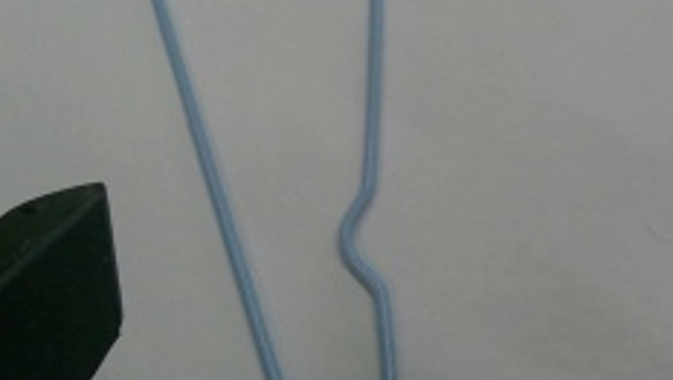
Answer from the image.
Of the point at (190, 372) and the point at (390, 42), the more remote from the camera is the point at (390, 42).
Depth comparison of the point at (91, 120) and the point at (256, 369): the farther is the point at (91, 120).
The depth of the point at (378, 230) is 8.3 inches.
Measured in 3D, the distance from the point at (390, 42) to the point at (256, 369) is 5.1 inches.
